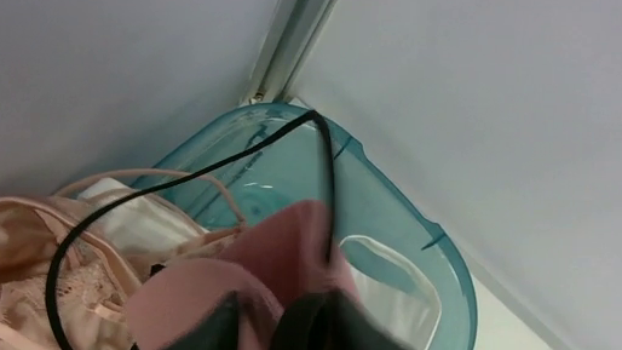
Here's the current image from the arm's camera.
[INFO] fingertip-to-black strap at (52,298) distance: 128 mm.
